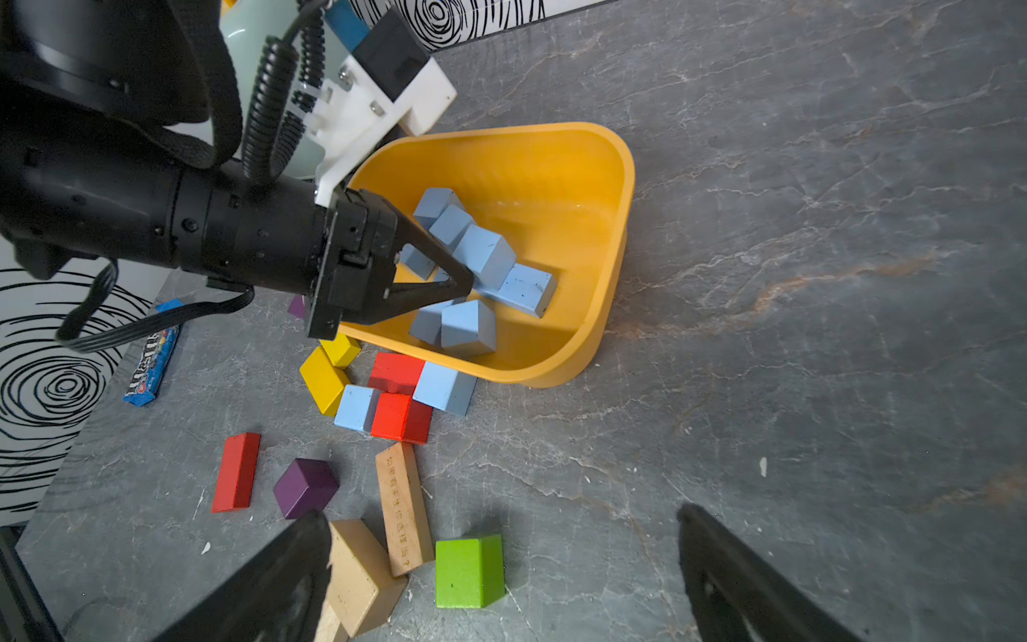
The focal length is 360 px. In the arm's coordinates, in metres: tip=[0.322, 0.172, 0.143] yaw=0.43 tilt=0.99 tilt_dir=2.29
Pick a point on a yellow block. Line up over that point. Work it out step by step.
Yellow block: at (326, 380)
Where the gripper would land: (597, 517)
Offset right in the picture ~ -0.221 m
Offset up in the picture ~ 0.098 m
Picture right, in the arm's axes = (cos(yaw), sin(yaw)) = (cos(0.43), sin(0.43)) = (0.909, 0.417)
Picture up, in the arm's axes = (-sin(yaw), cos(yaw)) = (-0.417, 0.909)
Move = offset right * picture right + offset up * picture up = -0.221 * (0.909, 0.417) + 0.098 * (-0.417, 0.909) = (-0.242, -0.003) m
Goal = tip + move = (0.322, 0.172) + (-0.242, -0.003) = (0.080, 0.169) m
Length of the move = sqrt((-0.242)**2 + (-0.003)**2) = 0.242 m
Lined up to begin with (within 0.02 m)? 0.242 >= 0.02, so no
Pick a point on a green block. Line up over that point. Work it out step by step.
Green block: at (468, 560)
Where the gripper would land: (597, 517)
Offset right in the picture ~ -0.067 m
Offset up in the picture ~ -0.020 m
Picture right, in the arm's axes = (cos(yaw), sin(yaw)) = (cos(0.43), sin(0.43)) = (0.909, 0.417)
Picture up, in the arm's axes = (-sin(yaw), cos(yaw)) = (-0.417, 0.909)
Move = offset right * picture right + offset up * picture up = -0.067 * (0.909, 0.417) + (-0.020) * (-0.417, 0.909) = (-0.053, -0.046) m
Goal = tip + move = (0.322, 0.172) + (-0.053, -0.046) = (0.269, 0.126) m
Length of the move = sqrt((-0.053)**2 + (-0.046)**2) = 0.070 m
Lined up to begin with (within 0.02 m)? 0.070 >= 0.02, so no
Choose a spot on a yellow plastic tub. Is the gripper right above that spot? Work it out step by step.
Yellow plastic tub: at (543, 181)
Where the gripper would land: (597, 517)
Offset right in the picture ~ -0.012 m
Offset up in the picture ~ 0.218 m
Picture right, in the arm's axes = (cos(yaw), sin(yaw)) = (cos(0.43), sin(0.43)) = (0.909, 0.417)
Picture up, in the arm's axes = (-sin(yaw), cos(yaw)) = (-0.417, 0.909)
Move = offset right * picture right + offset up * picture up = -0.012 * (0.909, 0.417) + 0.218 * (-0.417, 0.909) = (-0.102, 0.193) m
Goal = tip + move = (0.322, 0.172) + (-0.102, 0.193) = (0.220, 0.365) m
Length of the move = sqrt((-0.102)**2 + 0.193**2) = 0.218 m
Lined up (within 0.02 m)? 0.218 >= 0.02, so no
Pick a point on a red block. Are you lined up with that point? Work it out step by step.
Red block: at (237, 473)
Where the gripper would land: (597, 517)
Offset right in the picture ~ -0.310 m
Offset up in the picture ~ 0.029 m
Picture right, in the arm's axes = (cos(yaw), sin(yaw)) = (cos(0.43), sin(0.43)) = (0.909, 0.417)
Picture up, in the arm's axes = (-sin(yaw), cos(yaw)) = (-0.417, 0.909)
Move = offset right * picture right + offset up * picture up = -0.310 * (0.909, 0.417) + 0.029 * (-0.417, 0.909) = (-0.294, -0.103) m
Goal = tip + move = (0.322, 0.172) + (-0.294, -0.103) = (0.028, 0.069) m
Length of the move = sqrt((-0.294)**2 + (-0.103)**2) = 0.312 m
Lined up (within 0.02 m)? 0.312 >= 0.02, so no
